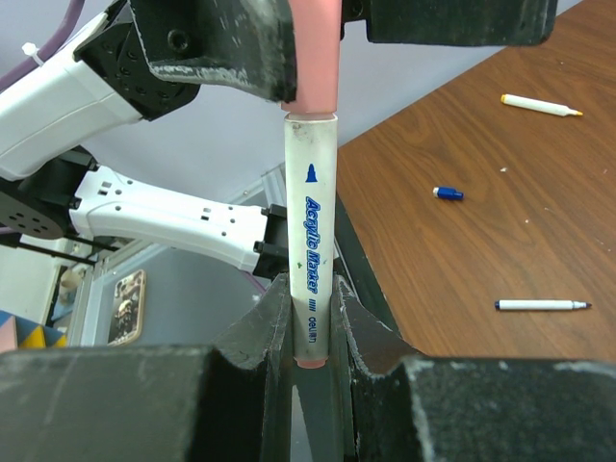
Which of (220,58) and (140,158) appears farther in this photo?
(140,158)

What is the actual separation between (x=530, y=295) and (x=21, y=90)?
49.1cm

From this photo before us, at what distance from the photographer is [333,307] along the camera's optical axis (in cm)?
10.8

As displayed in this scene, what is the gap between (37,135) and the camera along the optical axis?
292mm

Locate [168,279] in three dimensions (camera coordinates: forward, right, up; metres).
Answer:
(0.714, -0.278, -0.081)

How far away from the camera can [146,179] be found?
68.8 cm

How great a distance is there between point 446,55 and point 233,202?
470 millimetres

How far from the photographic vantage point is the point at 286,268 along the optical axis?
1.392ft

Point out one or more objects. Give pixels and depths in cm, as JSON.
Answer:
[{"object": "small blue cap", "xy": [448, 192], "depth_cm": 51.0}, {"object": "pink cap", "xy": [317, 58], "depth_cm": 7.9}, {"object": "white pen", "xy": [310, 221], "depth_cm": 10.0}]

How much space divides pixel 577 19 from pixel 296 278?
2.341 ft

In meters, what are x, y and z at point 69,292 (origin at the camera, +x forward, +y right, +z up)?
(2.308, -1.515, -0.340)

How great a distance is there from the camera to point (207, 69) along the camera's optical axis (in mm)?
91

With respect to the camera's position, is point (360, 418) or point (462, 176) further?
point (462, 176)

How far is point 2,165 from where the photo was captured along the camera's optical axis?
0.317m

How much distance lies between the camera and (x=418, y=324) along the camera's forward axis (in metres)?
0.449

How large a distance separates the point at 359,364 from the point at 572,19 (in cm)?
74.4

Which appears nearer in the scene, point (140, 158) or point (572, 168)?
point (572, 168)

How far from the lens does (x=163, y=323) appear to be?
0.655 metres
